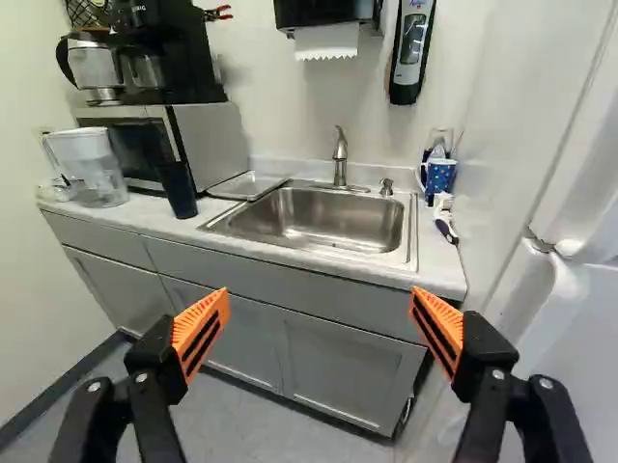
**Next: overall length of the dark cup. Use mm.**
About 171 millimeters

**Using depth, how far is the microwave @ [203, 135] from the dark cup @ [175, 176]? Use mm.**
About 264 millimeters

